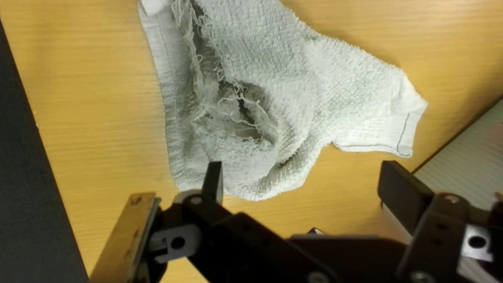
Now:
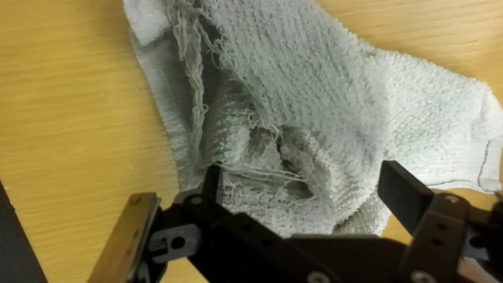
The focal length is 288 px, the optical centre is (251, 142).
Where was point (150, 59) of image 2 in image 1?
[151, 25]
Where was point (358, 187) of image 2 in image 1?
[295, 134]
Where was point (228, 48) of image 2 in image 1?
[208, 23]
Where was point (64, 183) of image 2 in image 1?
[78, 115]
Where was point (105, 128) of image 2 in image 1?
[114, 75]
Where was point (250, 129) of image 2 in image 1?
[219, 83]
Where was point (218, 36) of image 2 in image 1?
[202, 13]
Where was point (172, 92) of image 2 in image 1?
[166, 52]
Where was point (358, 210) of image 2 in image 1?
[296, 152]
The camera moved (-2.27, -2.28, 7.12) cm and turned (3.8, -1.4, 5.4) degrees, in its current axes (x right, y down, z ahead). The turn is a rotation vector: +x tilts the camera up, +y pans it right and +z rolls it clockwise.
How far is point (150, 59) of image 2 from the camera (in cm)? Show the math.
Same point in image 1: (151, 25)
Lens distortion: small
Corrected for the turn = (151, 25) rotated by (-3.8, 1.4, -5.4) degrees = (152, 57)
Disparity in x = 152 - 150 = 2 px, too small to triangulate
Estimated depth ≈ 19.2 cm
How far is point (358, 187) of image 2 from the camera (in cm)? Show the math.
Same point in image 1: (295, 134)
Lens distortion: small
Corrected for the turn = (295, 134) rotated by (-3.8, 1.4, -5.4) degrees = (302, 149)
Disparity in x = 302 - 358 = -56 px
Pixels from centre = 302 - 251 = 51 px
Depth = (focal length × move right - pixels from centre × move ahead) / disparity = (288 × (-2.27) - 51 × 7.12) / (-56) = (-653.76 - 363.12) / (-56) = -1016.88 / (-56) = 18.2 cm
